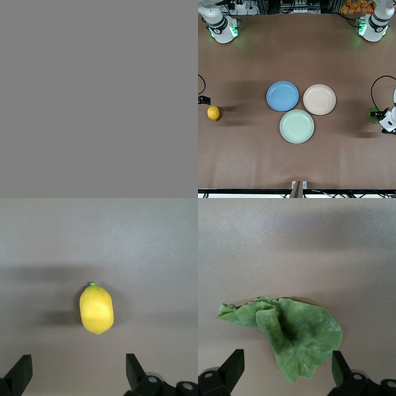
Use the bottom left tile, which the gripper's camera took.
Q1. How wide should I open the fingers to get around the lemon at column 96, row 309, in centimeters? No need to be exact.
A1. 6

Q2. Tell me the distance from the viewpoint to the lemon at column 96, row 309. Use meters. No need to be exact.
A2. 0.26

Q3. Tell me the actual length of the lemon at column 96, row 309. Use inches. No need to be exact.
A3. 4

